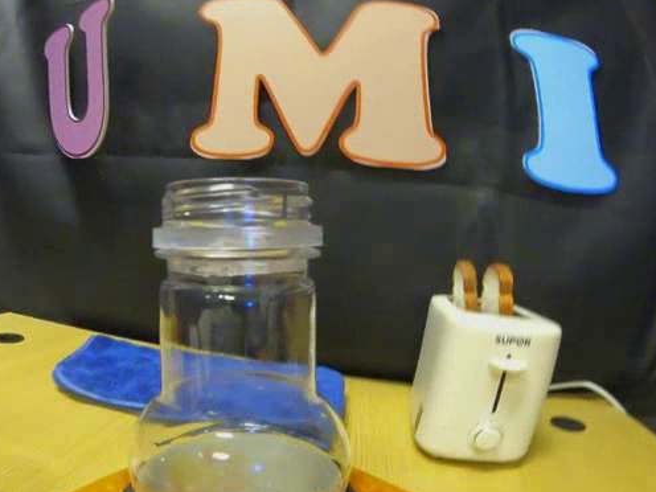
From the camera's viewpoint, the farther of the point at (x=283, y=257) and the point at (x=25, y=167) is the point at (x=25, y=167).
The vector from the point at (x=0, y=267) to the point at (x=479, y=185) has a length of eighty-nine centimetres.
The point at (x=90, y=373) sits forty-three centimetres from the camera.
Of the pair the point at (x=233, y=218) and the point at (x=0, y=267), the one farther out is the point at (x=0, y=267).
The straight-line distance between the point at (x=283, y=257) and the point at (x=94, y=11) is eighty-five centimetres.
